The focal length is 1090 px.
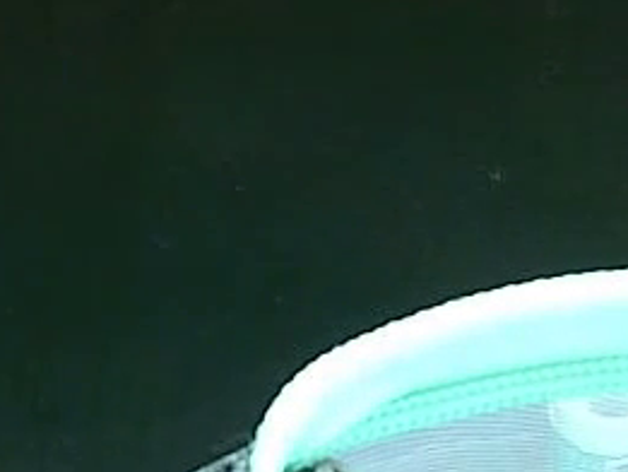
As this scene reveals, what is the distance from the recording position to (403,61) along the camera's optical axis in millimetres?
324

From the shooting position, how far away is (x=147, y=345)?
1.000 feet

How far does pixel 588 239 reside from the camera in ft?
1.024

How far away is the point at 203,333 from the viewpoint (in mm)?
306

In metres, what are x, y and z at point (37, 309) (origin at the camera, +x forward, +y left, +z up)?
(0.307, 0.077, -0.021)

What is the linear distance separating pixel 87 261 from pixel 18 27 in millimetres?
75

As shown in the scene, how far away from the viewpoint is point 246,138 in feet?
1.050

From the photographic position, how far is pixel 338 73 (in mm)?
324

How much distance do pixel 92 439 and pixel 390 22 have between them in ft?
0.483

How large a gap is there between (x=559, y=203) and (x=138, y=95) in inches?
4.96

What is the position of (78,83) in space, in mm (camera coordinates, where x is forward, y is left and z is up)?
(326, 69, 44)

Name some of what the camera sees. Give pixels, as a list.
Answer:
- white-capped tube (612, 456)

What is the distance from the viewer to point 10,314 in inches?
12.08

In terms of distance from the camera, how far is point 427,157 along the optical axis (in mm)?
317

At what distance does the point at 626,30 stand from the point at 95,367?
0.181 meters
